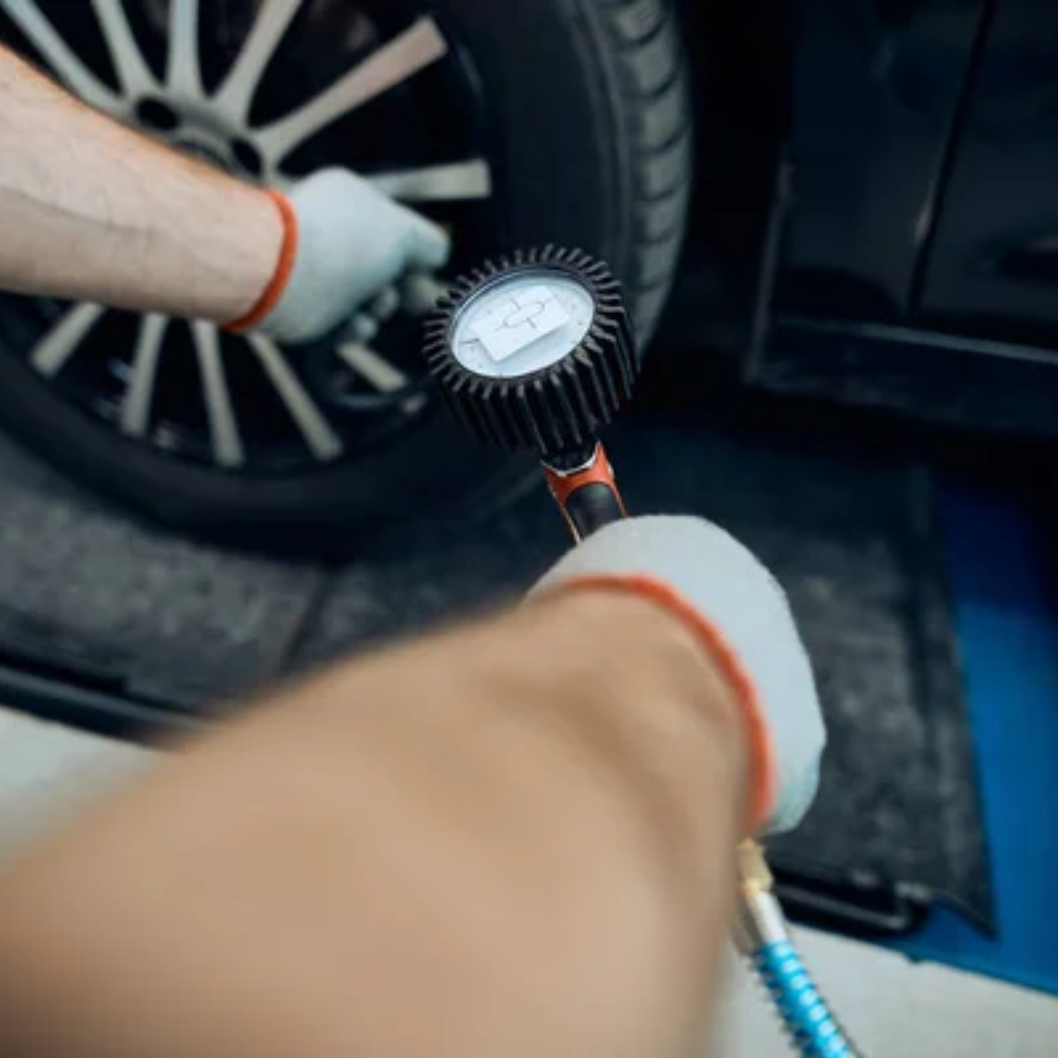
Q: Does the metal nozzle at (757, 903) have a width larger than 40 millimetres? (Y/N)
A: N
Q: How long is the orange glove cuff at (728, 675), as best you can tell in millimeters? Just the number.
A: 95
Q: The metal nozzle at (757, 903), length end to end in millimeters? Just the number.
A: 43
